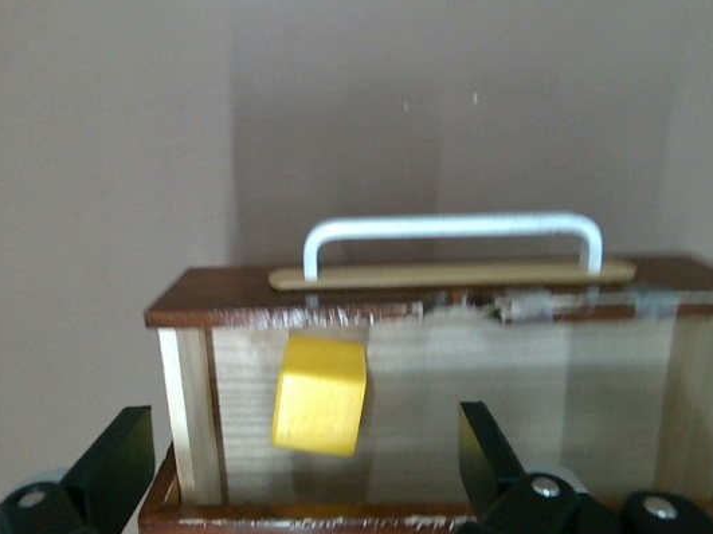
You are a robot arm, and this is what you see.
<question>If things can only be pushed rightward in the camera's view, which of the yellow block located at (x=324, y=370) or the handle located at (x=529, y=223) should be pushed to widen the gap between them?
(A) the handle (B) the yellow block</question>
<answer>(A)</answer>
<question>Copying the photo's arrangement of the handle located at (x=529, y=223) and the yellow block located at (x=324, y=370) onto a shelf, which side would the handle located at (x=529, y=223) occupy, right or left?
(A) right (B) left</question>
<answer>(A)</answer>
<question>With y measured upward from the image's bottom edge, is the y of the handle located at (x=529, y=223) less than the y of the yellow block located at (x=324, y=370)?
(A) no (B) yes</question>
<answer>(A)</answer>
